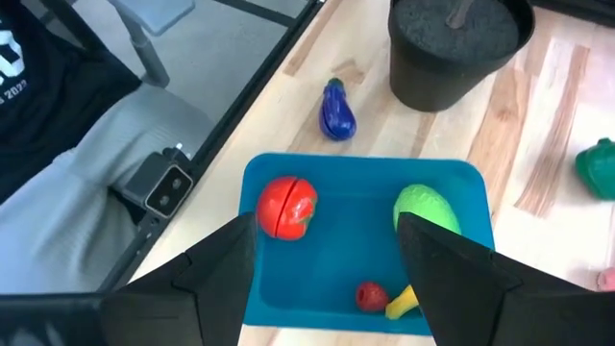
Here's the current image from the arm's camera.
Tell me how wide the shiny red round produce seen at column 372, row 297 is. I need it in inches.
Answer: 1.0 in
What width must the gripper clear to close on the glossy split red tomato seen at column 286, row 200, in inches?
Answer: 1.8 in
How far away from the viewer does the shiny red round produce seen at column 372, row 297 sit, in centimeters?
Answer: 25.0 cm
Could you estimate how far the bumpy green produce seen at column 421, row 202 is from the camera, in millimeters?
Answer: 253 mm
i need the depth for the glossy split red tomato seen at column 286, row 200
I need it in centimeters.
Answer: 25.0 cm
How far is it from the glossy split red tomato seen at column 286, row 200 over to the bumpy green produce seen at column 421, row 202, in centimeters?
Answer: 10.8 cm
